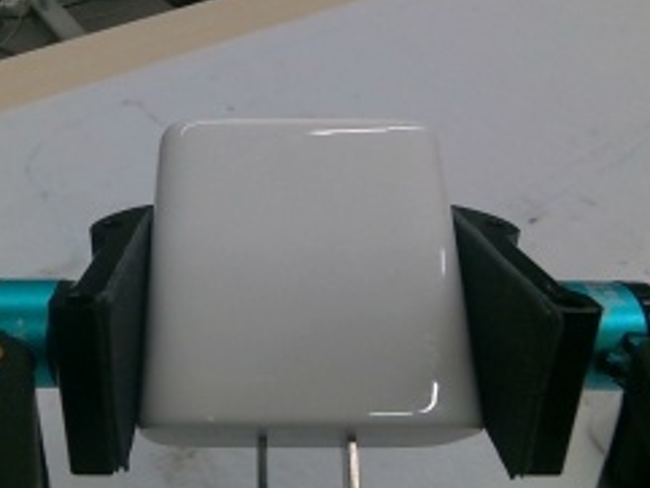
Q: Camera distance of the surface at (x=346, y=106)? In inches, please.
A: 12.9 in
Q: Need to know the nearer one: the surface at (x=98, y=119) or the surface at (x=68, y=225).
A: the surface at (x=68, y=225)
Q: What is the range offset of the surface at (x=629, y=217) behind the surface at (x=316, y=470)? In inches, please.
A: 3.7 in
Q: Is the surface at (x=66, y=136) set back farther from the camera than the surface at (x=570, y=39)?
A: no
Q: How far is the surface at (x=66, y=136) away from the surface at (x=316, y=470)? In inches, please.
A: 8.4 in
